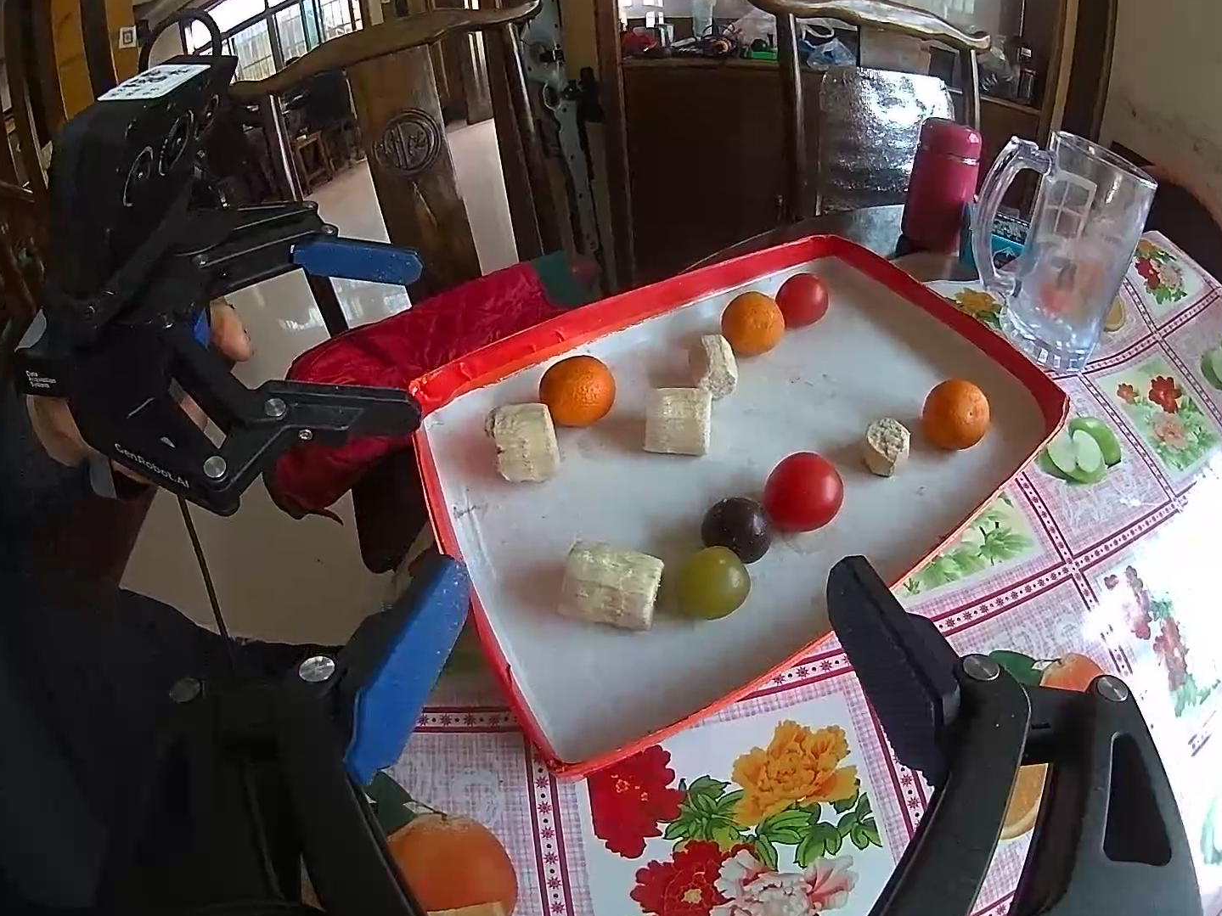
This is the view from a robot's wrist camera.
Query: The green round fruit at (713, 579) width?
(A) 5.4 cm
(B) 1.3 cm
(C) 2.6 cm
Result: C
Query: How far is the dark round fruit at (737, 522) from me, looking through this camera?
(A) 47.0 cm
(B) 19.0 cm
(C) 29.9 cm
(D) 12.1 cm
Result: B
Query: How far is the green round fruit at (713, 579) from me, looking through this camera?
(A) 12.3 cm
(B) 17.3 cm
Result: B
Query: Roughly how far is the green round fruit at (713, 579) from the dark round fruit at (737, 522) in the actual scene?
(A) 2.6 cm
(B) 5.2 cm
(C) 10.5 cm
Result: A
